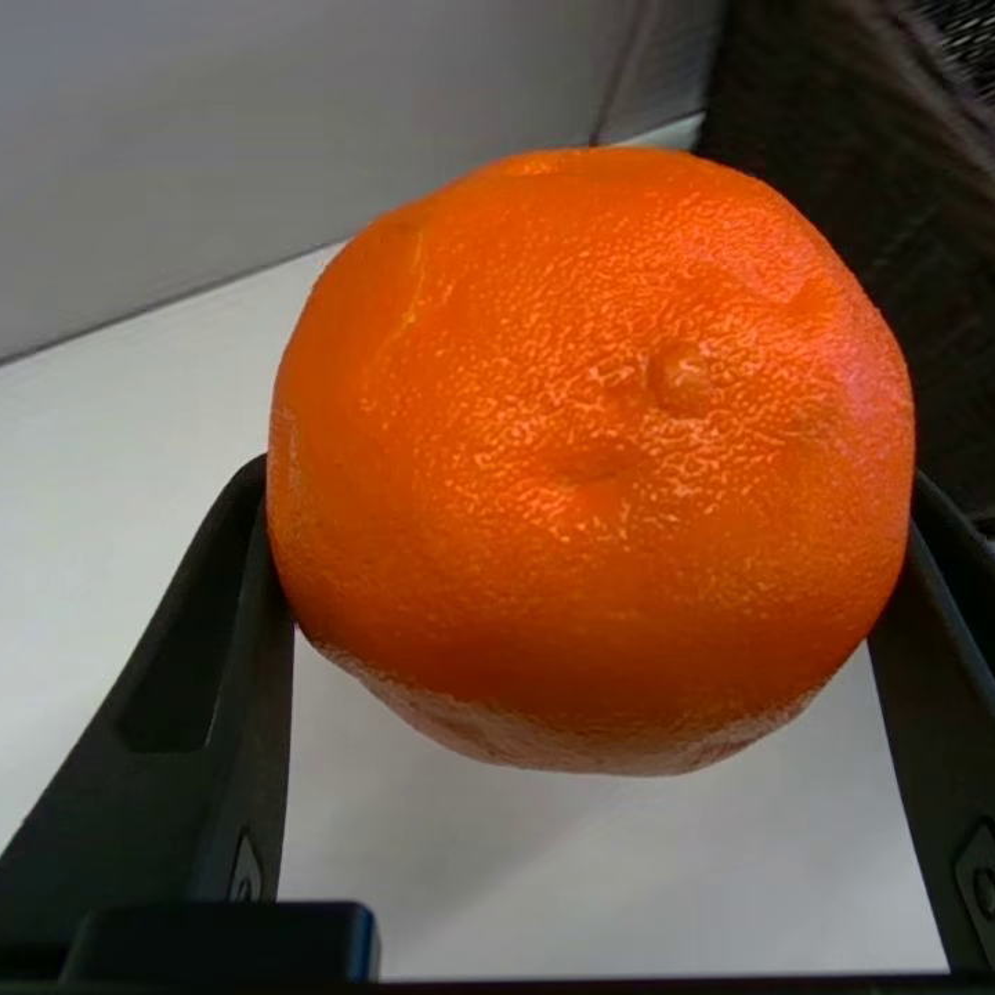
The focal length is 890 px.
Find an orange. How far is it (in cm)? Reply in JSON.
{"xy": [592, 455], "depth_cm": 7.5}
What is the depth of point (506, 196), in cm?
8.7
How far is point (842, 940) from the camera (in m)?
0.202
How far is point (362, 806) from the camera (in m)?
0.193
